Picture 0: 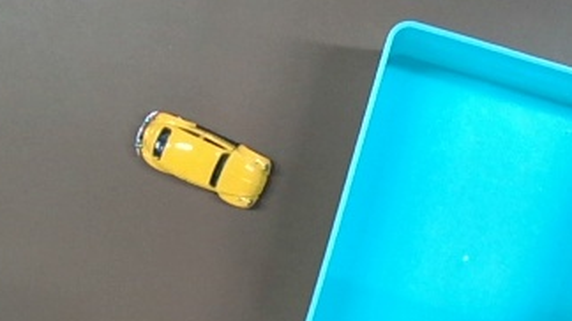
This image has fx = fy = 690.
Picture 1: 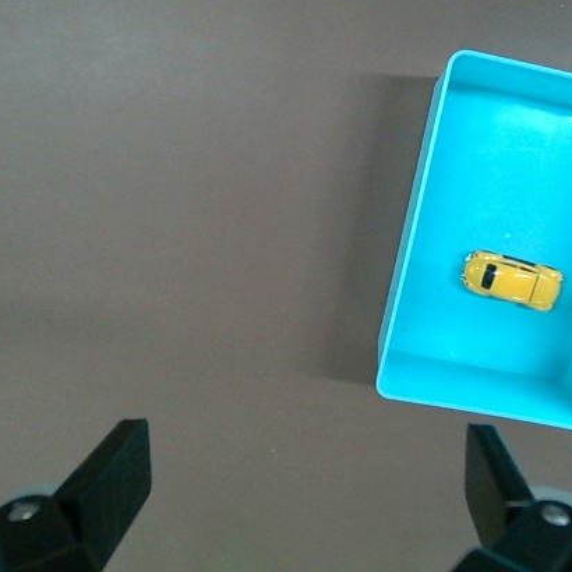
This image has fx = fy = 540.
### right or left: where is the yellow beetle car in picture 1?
right

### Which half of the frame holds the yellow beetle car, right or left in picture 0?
left

